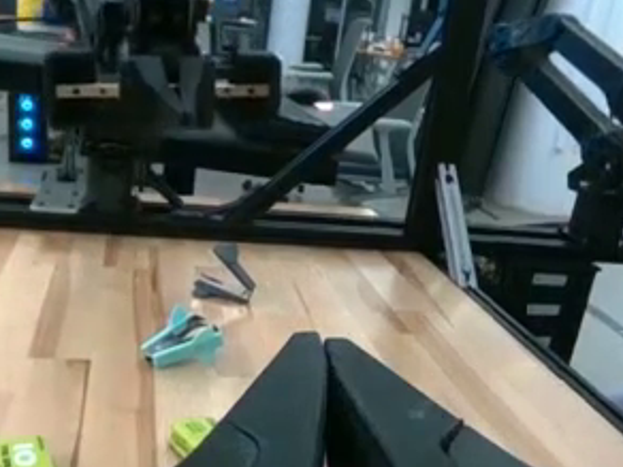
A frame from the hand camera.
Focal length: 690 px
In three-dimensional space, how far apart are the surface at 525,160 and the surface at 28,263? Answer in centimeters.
The distance separating the surface at 525,160 and the surface at 28,263 is roughly 315.3 centimetres.
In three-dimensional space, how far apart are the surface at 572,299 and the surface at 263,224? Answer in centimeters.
The distance separating the surface at 572,299 and the surface at 263,224 is roughly 42.4 centimetres.
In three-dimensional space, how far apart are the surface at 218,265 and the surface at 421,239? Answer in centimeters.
The distance separating the surface at 218,265 and the surface at 421,239 is roughly 26.6 centimetres.
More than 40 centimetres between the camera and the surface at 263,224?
Yep
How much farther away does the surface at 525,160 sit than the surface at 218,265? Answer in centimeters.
From the viewpoint, the surface at 525,160 is farther than the surface at 218,265 by approximately 278.7 centimetres.
